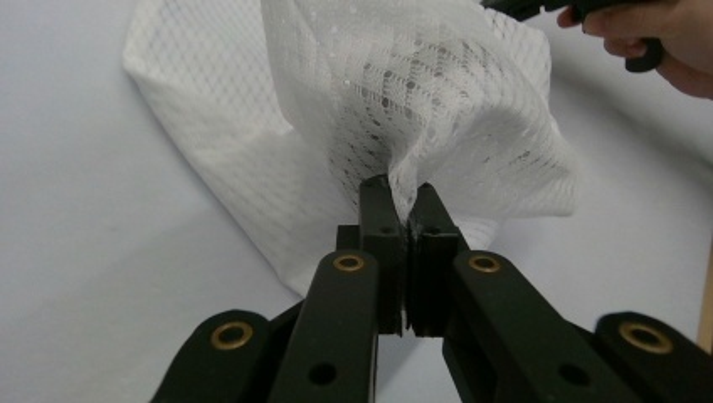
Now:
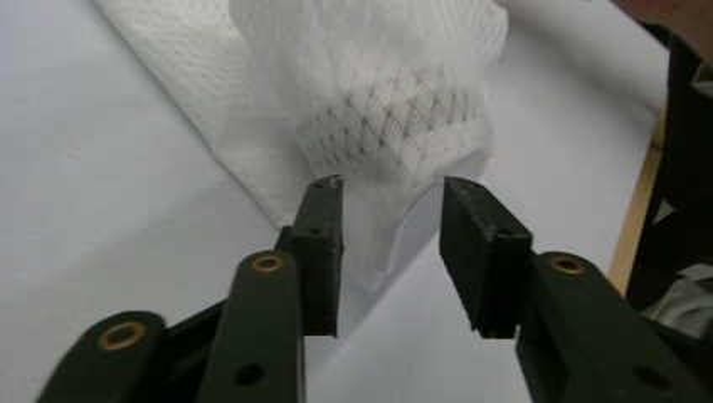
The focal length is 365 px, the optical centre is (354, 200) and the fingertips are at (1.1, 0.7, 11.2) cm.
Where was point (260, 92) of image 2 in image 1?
[318, 202]
